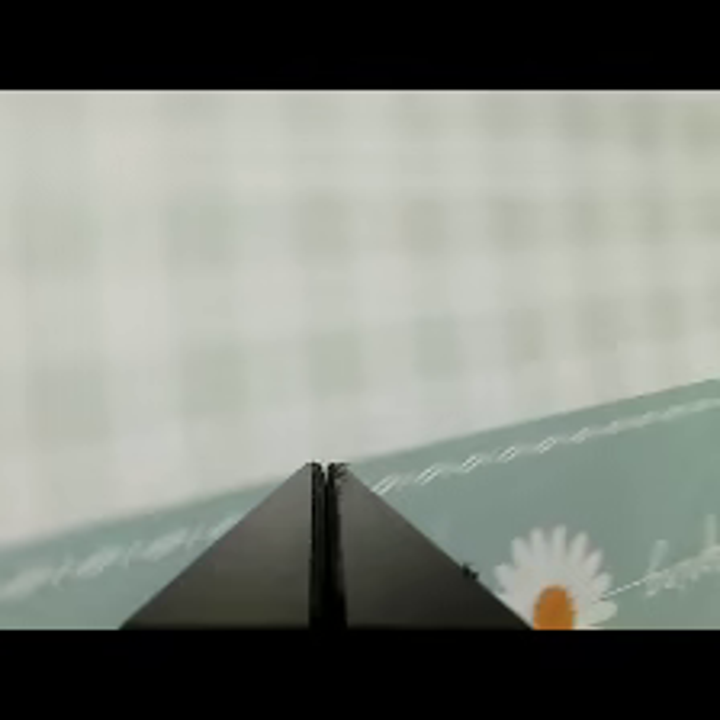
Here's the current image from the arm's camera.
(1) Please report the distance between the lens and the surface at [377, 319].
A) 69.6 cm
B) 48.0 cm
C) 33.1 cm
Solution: B) 48.0 cm
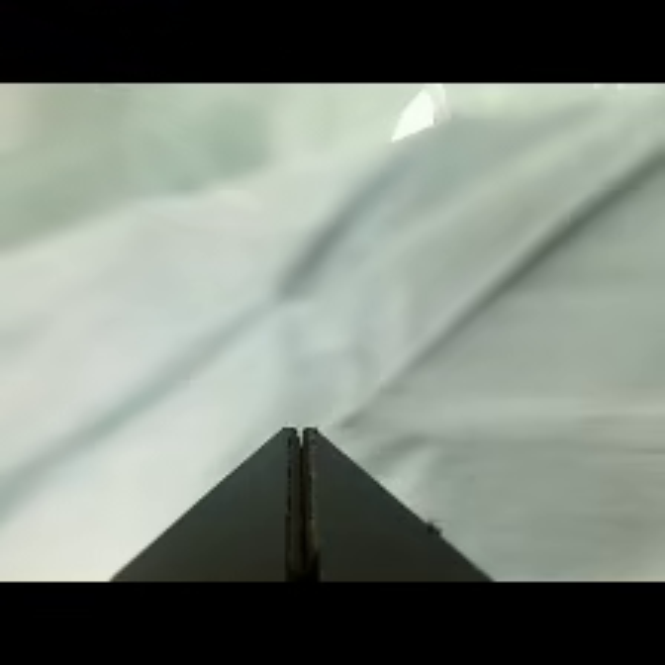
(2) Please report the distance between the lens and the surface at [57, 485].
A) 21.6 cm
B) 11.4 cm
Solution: A) 21.6 cm
